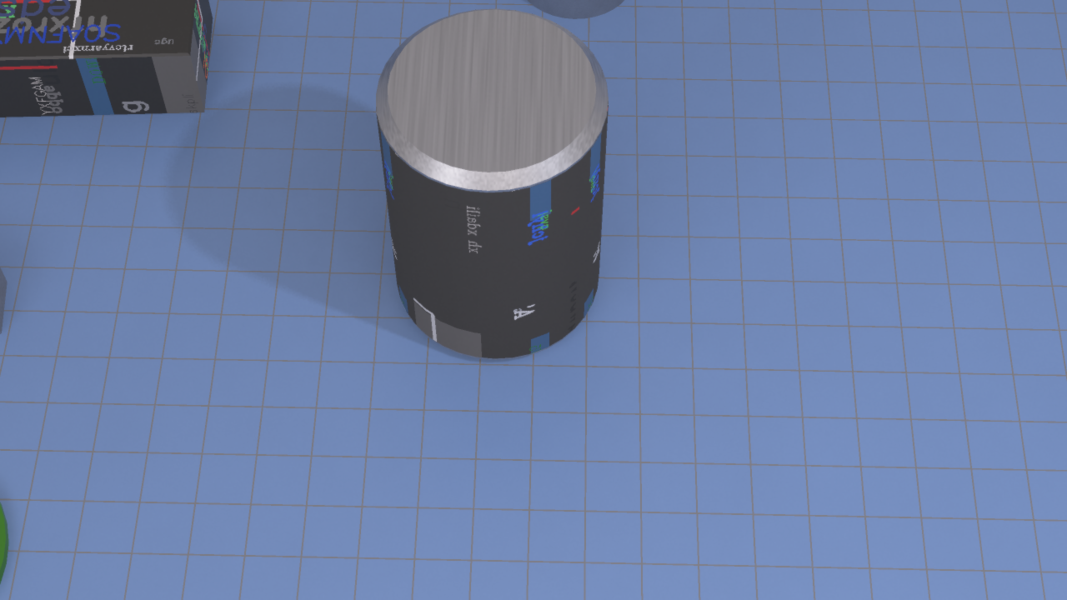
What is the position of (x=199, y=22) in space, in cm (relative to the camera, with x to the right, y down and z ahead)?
(-13.0, -10.8, 69.0)

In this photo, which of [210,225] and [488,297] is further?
[210,225]

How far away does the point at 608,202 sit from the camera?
674mm

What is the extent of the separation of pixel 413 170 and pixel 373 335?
107 mm

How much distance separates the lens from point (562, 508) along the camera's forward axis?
23.81 inches

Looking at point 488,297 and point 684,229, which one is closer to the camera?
point 488,297

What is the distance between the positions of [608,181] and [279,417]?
156mm

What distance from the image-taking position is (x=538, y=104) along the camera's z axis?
0.559 m

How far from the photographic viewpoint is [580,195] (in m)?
0.570

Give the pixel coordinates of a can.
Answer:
[494, 179]

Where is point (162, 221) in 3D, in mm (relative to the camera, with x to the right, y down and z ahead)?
(-139, -30, 669)

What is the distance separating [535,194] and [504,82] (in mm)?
39

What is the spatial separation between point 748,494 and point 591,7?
22.0 centimetres

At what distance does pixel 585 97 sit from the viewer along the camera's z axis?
560mm

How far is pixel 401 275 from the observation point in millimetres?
623

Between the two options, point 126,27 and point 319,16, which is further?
point 319,16

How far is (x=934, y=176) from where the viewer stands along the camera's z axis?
0.680 m

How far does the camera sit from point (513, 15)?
0.579 meters
